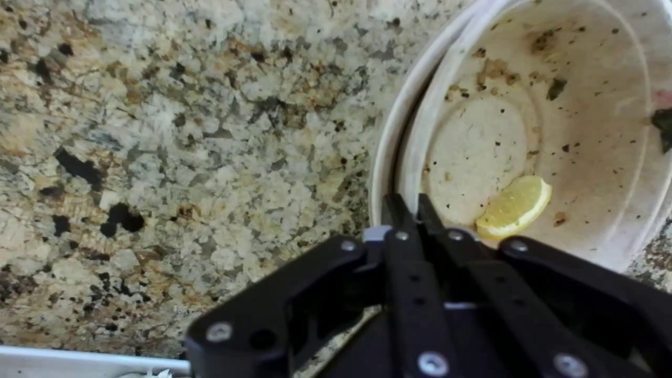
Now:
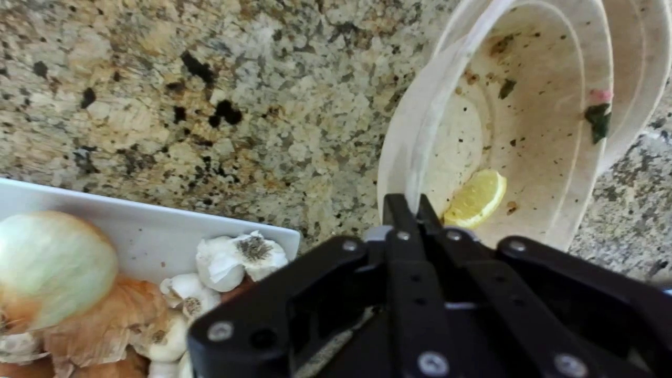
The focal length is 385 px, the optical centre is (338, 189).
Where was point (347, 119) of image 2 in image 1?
[284, 215]
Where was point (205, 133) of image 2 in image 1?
[97, 244]
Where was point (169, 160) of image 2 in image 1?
[54, 281]
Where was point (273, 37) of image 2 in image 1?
[174, 122]
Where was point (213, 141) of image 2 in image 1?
[110, 254]
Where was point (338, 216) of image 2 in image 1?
hidden
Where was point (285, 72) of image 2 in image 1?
[196, 163]
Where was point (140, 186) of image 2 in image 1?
[20, 314]
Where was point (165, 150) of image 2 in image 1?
[47, 269]
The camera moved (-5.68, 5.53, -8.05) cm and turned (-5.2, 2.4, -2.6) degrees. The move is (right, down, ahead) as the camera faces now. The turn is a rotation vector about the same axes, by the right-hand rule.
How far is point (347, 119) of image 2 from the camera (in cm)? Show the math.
Match in image 1: (284, 215)
Lens distortion: small
With the camera's turn undone = (284, 215) rotated by (5.2, -2.4, 2.6) degrees = (267, 177)
Parallax in x = 267 - 347 = -80 px
Pixels from centre = 267 - 338 = -71 px
Depth = (focal length · move right - pixels from centre · move ahead) / parallax = (385 · (-5.68) - (-71) · (-8.05)) / (-80) = (-2186.8 - 571.55) / (-80) = -2758.35 / (-80) = 34.5 cm
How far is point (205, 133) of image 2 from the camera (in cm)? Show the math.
Match in image 1: (97, 244)
Lens distortion: small
With the camera's turn undone = (97, 244) rotated by (5.2, -2.4, 2.6) degrees = (74, 198)
Parallax in x = 74 - 205 = -131 px
Pixels from centre = 74 - 338 = -264 px
Depth = (focal length · move right - pixels from centre · move ahead) / parallax = (385 · (-5.68) - (-264) · (-8.05)) / (-131) = (-2186.8 - 2125.2) / (-131) = -4312 / (-131) = 32.9 cm
